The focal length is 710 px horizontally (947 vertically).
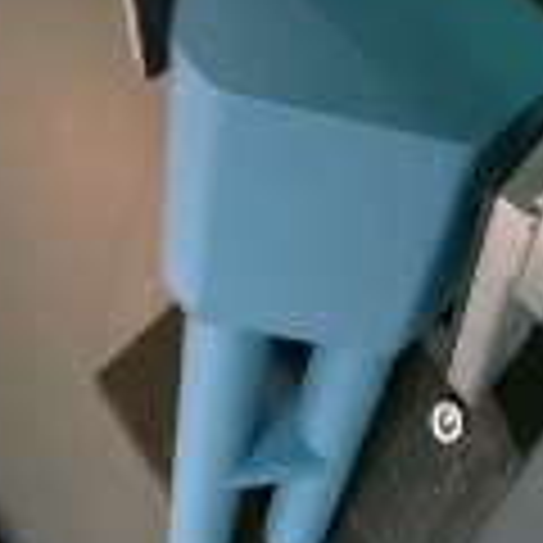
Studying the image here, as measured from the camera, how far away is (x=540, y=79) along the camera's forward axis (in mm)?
112

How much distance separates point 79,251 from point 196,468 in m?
0.15

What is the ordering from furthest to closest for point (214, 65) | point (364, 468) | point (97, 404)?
1. point (97, 404)
2. point (364, 468)
3. point (214, 65)

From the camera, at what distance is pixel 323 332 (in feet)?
0.42

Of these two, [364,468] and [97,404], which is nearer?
[364,468]

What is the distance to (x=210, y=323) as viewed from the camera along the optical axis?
12.7 centimetres

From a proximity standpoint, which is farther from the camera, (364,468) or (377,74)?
(364,468)

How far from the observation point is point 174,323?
262mm

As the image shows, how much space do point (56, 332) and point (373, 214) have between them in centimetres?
23.6

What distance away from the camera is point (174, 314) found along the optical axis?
0.864ft

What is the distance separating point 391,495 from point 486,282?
4.77 inches

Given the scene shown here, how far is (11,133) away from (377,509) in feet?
0.69

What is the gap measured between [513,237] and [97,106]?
0.732ft

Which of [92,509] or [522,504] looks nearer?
[522,504]

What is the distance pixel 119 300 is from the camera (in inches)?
11.56

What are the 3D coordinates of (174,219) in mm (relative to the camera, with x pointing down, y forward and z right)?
(-6, 120, -16)

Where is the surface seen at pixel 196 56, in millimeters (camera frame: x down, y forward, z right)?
(-23, 101, -10)

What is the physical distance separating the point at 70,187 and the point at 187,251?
0.20m

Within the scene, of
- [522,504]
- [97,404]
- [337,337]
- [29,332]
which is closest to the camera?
[337,337]

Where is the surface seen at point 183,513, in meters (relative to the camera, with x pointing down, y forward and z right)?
(0.050, 0.191, -0.024)

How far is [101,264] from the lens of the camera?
0.979ft

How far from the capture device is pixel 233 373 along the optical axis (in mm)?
145

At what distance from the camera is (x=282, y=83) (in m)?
0.10
